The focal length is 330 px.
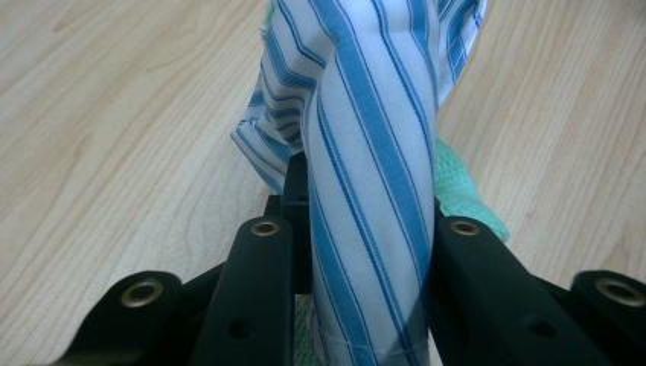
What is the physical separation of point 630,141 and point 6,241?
0.286 meters

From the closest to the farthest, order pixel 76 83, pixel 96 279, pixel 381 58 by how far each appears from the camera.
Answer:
pixel 381 58, pixel 96 279, pixel 76 83

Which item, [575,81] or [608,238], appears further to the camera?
[575,81]

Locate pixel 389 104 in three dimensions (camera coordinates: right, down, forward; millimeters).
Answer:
(13, -16, 66)

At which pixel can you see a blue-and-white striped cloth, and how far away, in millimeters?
(366,153), 67 millimeters

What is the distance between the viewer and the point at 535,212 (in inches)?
5.69

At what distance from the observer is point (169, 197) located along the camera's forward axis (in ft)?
0.482

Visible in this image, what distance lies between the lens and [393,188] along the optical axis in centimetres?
6.7

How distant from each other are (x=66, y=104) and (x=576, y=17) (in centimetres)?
27.6

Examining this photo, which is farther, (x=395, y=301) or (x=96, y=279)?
(x=96, y=279)

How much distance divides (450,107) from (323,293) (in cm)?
12.6

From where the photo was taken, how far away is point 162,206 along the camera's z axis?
14.5 centimetres

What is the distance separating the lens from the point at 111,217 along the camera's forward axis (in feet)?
0.472

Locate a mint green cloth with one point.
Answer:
[463,195]

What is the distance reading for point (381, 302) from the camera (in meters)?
0.068

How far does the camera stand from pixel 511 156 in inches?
6.07

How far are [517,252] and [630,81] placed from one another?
0.115 m

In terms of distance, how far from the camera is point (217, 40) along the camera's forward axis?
17.7 cm

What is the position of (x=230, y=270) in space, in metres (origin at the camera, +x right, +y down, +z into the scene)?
(-0.018, 0.017, 0.064)
